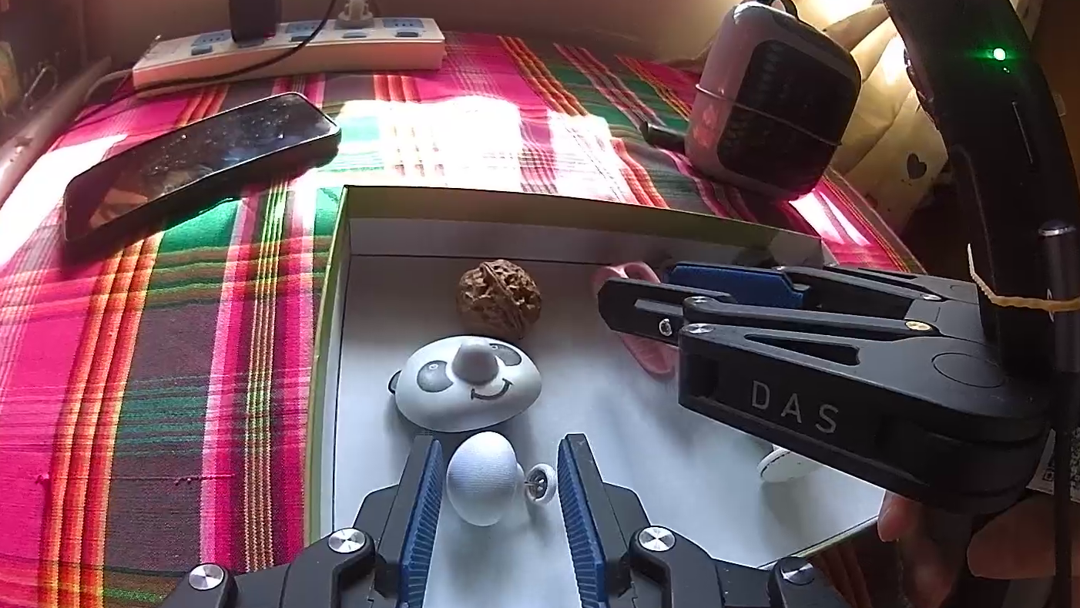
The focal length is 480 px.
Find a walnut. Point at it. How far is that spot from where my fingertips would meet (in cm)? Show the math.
Where the fingertips would meet: at (496, 453), depth ≈ 13.1 cm
Walnut: at (500, 299), depth ≈ 15.8 cm
Forward = object depth - fingertip depth = 15.8 - 13.1 = 2.7 cm
Right of the fingertips ≈ 0.1 cm
Down from the fingertips ≈ -4.5 cm
Total distance = √(forward² + right² + down²) = √(2.7² + 0.1² + (-4.5)²) = 5.2 cm
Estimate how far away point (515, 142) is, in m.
0.271
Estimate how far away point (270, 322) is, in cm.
16.3
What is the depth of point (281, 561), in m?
0.113
